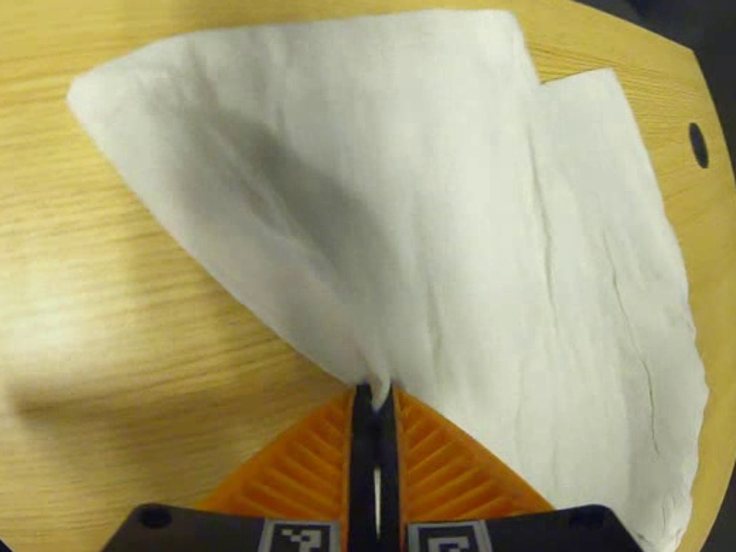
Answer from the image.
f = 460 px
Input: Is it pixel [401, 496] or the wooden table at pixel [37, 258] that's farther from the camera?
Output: The wooden table at pixel [37, 258], it's more distant.
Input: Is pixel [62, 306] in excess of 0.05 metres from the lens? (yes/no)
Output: Yes.
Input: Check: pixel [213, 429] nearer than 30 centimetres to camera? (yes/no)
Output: Yes.
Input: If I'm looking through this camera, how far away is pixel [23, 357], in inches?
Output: Depth: 4.1 inches.
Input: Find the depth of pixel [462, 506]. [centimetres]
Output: Its depth is about 8.1 centimetres.
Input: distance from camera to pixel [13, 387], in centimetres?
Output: It's roughly 10.2 centimetres from the lens.
